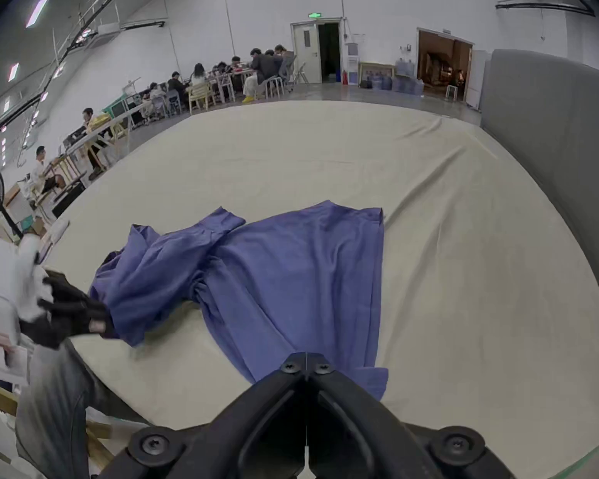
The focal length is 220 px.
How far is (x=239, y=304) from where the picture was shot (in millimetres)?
256

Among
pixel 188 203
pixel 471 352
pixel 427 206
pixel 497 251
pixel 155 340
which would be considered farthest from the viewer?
pixel 188 203

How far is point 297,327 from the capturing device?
0.229 m

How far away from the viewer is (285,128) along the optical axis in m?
0.760

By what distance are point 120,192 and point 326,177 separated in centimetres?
70.6

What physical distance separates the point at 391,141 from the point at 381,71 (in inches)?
235.05

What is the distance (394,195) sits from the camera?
0.399 metres

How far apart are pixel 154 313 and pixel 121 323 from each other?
0.156 ft

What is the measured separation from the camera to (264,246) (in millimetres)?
321

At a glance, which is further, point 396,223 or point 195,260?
point 396,223

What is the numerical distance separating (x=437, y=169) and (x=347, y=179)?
0.250 m

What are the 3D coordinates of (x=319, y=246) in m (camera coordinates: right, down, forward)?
(0.028, 0.010, 0.309)

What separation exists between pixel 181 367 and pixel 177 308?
0.276ft

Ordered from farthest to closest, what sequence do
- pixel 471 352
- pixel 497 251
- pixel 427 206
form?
pixel 427 206
pixel 497 251
pixel 471 352

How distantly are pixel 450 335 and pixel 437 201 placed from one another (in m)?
0.275

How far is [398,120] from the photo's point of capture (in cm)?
78.8

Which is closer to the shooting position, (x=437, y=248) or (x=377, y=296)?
(x=377, y=296)

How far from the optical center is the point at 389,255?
0.298 meters

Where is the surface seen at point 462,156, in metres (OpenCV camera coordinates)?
(0.507, -0.275, 0.537)

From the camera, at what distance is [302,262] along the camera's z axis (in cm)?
29.4

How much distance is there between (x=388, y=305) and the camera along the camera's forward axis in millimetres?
243

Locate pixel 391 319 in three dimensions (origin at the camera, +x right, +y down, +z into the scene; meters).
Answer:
(0.108, 0.093, 0.230)

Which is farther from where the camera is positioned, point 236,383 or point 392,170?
point 392,170
